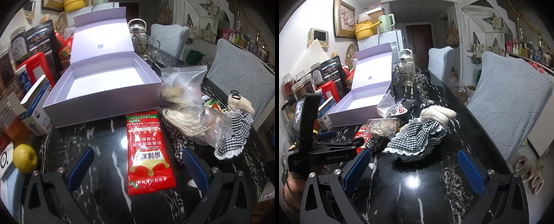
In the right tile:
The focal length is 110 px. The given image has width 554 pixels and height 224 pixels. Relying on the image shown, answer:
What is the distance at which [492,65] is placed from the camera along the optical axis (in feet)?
1.30

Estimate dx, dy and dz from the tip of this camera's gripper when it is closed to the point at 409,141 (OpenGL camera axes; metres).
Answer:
(-0.009, -0.004, -0.049)

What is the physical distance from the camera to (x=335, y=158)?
0.11m

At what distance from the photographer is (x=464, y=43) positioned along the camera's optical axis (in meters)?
1.45

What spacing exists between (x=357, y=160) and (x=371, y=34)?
1295 mm

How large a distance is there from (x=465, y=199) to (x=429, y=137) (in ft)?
0.42

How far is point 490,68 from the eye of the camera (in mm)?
415

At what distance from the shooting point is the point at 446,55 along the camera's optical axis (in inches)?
20.72

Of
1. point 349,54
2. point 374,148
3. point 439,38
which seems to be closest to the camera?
point 374,148

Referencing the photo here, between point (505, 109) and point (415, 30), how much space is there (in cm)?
404.0

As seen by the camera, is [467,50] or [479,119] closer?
[479,119]

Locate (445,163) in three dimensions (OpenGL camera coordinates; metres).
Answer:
(0.058, -0.087, -0.181)

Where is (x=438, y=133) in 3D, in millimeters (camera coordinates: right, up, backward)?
(43, -28, -181)

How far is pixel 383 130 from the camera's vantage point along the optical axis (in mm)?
218

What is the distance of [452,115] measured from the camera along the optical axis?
18.4 cm

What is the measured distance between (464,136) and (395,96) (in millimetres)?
337

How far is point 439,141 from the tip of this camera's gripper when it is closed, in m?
0.07

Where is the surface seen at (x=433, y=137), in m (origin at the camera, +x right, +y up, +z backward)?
(0.033, -0.034, -0.175)

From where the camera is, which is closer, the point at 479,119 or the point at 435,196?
the point at 435,196

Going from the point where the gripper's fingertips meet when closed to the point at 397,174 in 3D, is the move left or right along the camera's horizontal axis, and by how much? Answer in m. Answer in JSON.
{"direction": "left", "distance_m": 0.032}

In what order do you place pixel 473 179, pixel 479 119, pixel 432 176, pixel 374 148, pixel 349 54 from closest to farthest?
pixel 473 179, pixel 432 176, pixel 374 148, pixel 479 119, pixel 349 54

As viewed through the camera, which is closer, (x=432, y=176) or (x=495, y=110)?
(x=432, y=176)

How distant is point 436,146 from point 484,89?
1.535ft

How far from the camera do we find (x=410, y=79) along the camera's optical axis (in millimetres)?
533

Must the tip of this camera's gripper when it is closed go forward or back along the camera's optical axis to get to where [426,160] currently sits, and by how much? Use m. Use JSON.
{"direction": "forward", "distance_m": 0.063}

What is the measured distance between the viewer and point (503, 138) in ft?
1.06

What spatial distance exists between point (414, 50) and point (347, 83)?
369.9cm
